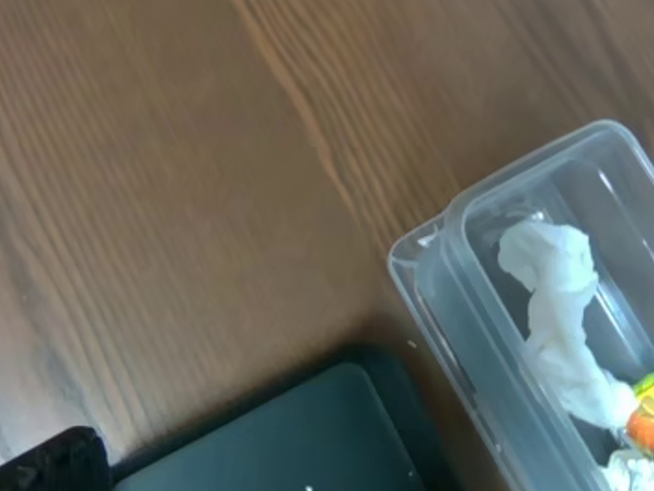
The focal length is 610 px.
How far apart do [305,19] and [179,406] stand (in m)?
0.273

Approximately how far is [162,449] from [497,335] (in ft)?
0.640

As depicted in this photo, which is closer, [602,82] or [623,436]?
[623,436]

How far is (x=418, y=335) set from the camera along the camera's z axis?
38.7 centimetres

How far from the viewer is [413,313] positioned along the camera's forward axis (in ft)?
1.277

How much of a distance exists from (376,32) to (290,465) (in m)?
0.302

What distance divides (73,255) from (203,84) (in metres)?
0.136

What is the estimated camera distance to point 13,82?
15.07 inches

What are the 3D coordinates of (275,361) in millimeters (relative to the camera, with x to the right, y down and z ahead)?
(-30, 70, 368)

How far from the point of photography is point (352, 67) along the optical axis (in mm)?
429

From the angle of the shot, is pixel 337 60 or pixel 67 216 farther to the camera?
pixel 337 60

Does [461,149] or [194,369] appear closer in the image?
[194,369]

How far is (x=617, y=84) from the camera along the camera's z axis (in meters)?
0.471

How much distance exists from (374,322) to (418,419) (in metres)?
0.066

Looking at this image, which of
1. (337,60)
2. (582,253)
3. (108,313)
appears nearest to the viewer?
(108,313)

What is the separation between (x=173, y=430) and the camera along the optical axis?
1.143 feet

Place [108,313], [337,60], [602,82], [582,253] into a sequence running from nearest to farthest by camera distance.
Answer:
1. [108,313]
2. [582,253]
3. [337,60]
4. [602,82]

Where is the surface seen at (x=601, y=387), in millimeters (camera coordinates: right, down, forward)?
(174, 90, 367)

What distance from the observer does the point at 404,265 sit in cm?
39.6

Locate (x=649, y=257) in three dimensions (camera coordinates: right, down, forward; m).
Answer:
(0.200, 0.008, 0.357)

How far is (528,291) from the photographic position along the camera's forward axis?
39.5 cm

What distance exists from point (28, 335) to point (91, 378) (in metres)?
0.042

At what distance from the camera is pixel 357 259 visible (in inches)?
15.49
